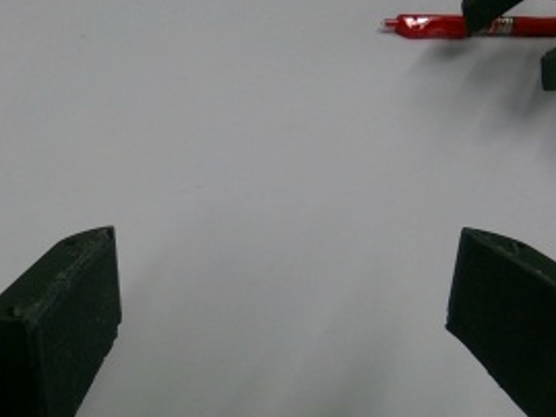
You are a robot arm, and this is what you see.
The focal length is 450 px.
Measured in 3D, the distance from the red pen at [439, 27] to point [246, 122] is 0.17 m.
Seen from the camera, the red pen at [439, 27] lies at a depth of 0.32 m.
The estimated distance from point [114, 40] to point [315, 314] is 0.22 m.
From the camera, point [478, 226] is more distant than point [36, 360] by 0.14 m.
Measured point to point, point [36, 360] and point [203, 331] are 0.10 m apart.
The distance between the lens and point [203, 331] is 0.16 m.
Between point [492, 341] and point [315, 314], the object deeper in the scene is point [315, 314].
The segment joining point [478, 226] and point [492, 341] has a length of 0.13 m.
